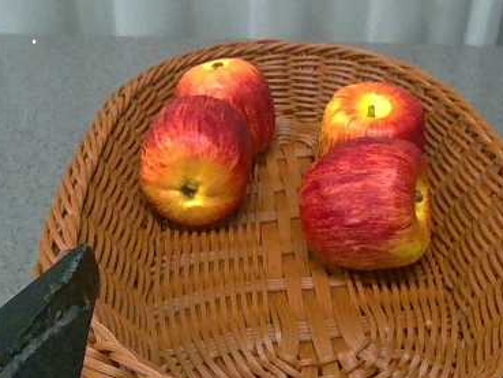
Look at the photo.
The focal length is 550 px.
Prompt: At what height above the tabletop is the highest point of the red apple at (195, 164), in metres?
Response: approximately 0.080 meters

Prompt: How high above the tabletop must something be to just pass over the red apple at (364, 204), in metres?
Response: approximately 0.082 meters

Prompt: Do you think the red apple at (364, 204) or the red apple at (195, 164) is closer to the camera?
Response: the red apple at (364, 204)

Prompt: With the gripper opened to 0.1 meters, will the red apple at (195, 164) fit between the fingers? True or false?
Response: true

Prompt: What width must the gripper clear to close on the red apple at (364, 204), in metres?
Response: approximately 0.064 meters

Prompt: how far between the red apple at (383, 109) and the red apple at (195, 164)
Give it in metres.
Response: approximately 0.118 meters

